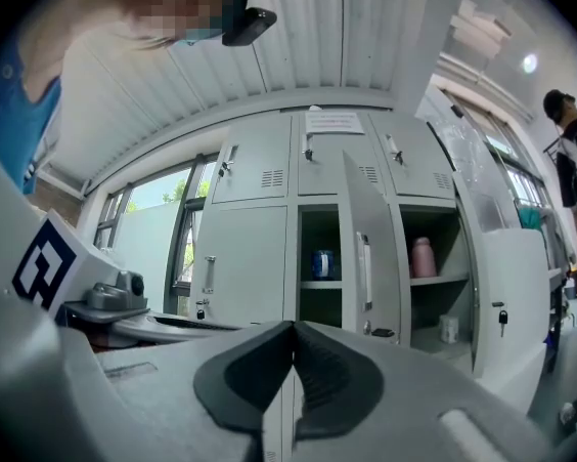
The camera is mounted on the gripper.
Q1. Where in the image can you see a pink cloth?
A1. I don't see a pink cloth.

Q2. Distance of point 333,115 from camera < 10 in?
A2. no

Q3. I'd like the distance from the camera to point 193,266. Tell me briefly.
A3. The range from the camera to point 193,266 is 16.8 in.

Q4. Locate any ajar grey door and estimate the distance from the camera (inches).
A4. 366,256, 8.0 in

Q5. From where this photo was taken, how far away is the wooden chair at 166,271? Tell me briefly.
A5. I don't see any wooden chair in this image.

